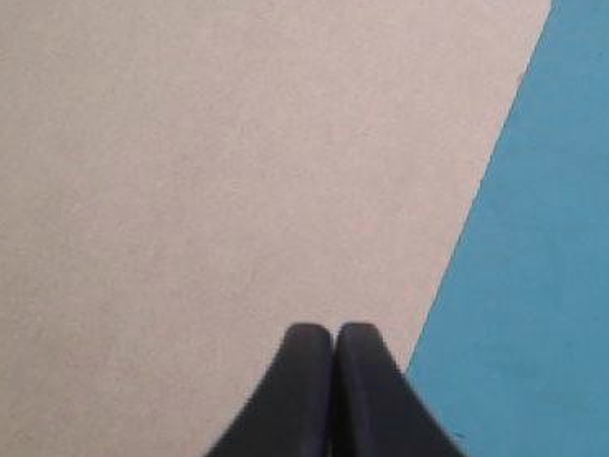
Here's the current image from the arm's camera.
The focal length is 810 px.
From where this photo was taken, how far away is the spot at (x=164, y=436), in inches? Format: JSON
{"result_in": 11.2}
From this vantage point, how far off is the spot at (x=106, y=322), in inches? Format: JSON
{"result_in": 11.3}
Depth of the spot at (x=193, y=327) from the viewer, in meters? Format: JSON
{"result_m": 0.295}
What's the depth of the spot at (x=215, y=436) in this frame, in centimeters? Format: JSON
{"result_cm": 28.9}
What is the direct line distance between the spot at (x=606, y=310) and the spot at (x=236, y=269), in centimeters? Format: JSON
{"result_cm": 15.3}
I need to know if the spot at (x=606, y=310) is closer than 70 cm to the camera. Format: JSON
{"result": true}
